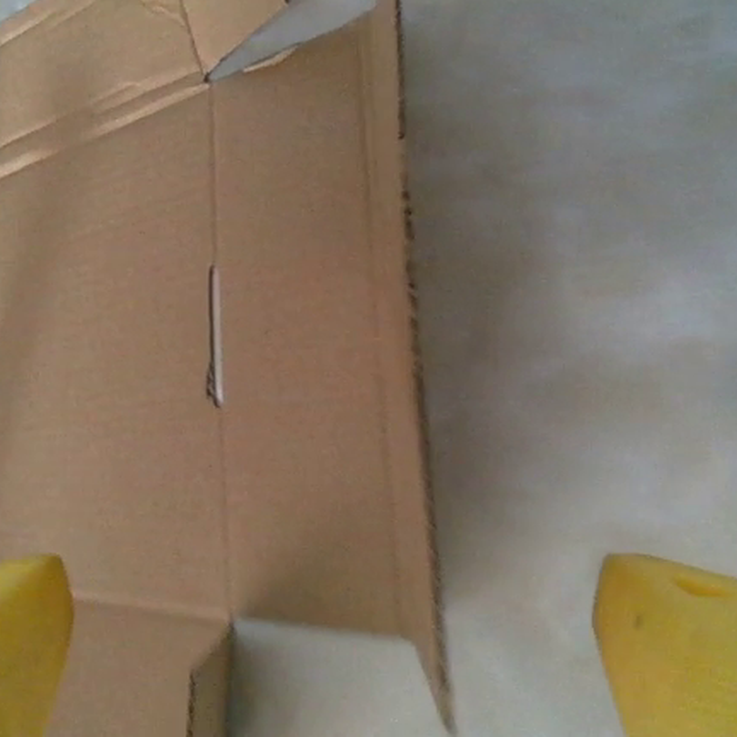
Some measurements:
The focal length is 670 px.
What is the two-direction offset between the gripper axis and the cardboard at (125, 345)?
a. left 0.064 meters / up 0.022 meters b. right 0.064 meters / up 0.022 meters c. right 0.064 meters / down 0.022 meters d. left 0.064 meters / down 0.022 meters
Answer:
d
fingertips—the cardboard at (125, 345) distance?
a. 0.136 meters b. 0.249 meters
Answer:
a
